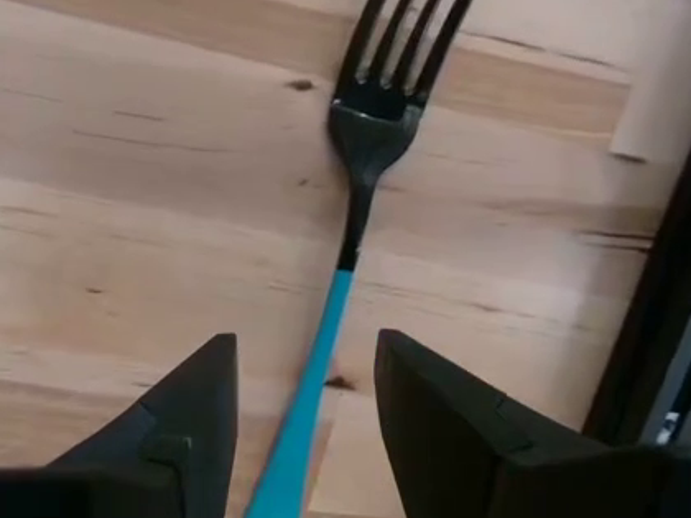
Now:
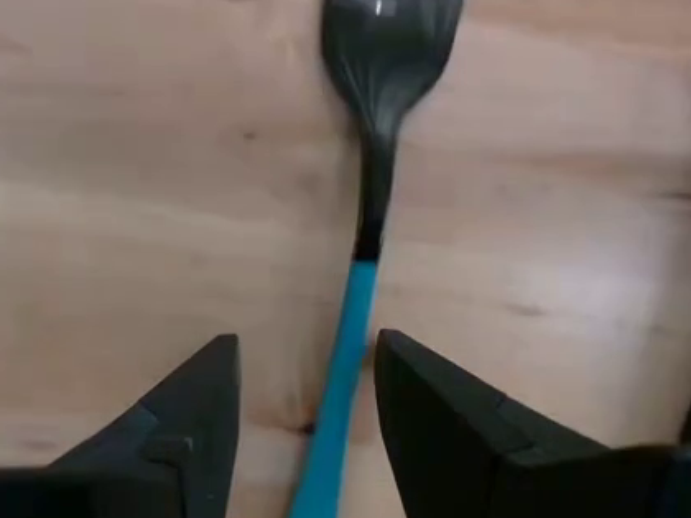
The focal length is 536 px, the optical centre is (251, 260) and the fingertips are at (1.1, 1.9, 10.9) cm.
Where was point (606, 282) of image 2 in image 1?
[542, 291]
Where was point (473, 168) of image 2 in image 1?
[444, 207]
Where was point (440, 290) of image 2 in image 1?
[419, 289]
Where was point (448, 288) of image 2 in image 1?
[425, 289]
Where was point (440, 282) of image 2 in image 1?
[419, 284]
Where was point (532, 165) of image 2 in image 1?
[487, 206]
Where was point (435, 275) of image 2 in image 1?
[415, 279]
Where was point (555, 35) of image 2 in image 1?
[507, 120]
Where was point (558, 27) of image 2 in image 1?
[510, 115]
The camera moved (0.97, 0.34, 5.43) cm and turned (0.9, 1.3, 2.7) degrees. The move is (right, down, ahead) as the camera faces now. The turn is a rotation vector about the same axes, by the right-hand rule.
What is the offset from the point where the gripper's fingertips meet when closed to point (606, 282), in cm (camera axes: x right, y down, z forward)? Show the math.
Same point in image 1: (542, 291)
Lens distortion: small
Corrected for the turn = (542, 291) rotated by (-0.9, -1.3, -2.7) degrees = (528, 286)
Shift in x = 528 - 606 = -78 px
Pixels from centre = 528 - 251 = 277 px
Depth = (focal length * move right - pixels from centre * move ahead) / shift = (536 * 0.97 - 277 * 5.43) / (-78) = (519.92 - 1504.11) / (-78) = -984.19 / (-78) = 12.6 cm
Right of the camera = (x - centre x) * depth / focal length = (606 - 251) * 12.6 / 536 = 8.3 cm
Down from the camera = (y - centre y) * depth / focal length = (282 - 260) * 12.6 / 536 = 0.5 cm
From the fingertips = (right, down, depth) - fingertips = (8.3, 0.5, 12.6) - (1.1, 1.9, 10.9) = (7.2, -1.4, 1.7) cm
Between the fingers? no
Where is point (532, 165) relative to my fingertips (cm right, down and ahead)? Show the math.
Same point in image 1: (487, 206)
Lens distortion: small
Corrected for the turn = (487, 206) rotated by (-0.9, -1.3, -2.7) degrees = (470, 204)
Shift in x = 470 - 532 = -62 px
Pixels from centre = 470 - 251 = 219 px
Depth = (focal length * move right - pixels from centre * move ahead) / shift = (536 * 0.97 - 219 * 5.43) / (-62) = (519.92 - 1189.17) / (-62) = -669.25 / (-62) = 10.8 cm
Right of the camera = (x - centre x) * depth / focal length = (532 - 251) * 10.8 / 536 = 5.7 cm
Down from the camera = (y - centre y) * depth / focal length = (165 - 260) * 10.8 / 536 = -1.9 cm
From the fingertips = (right, down, depth) - fingertips = (5.7, -1.9, 10.8) - (1.1, 1.9, 10.9) = (4.6, -3.8, -0.1) cm
Between the fingers? no
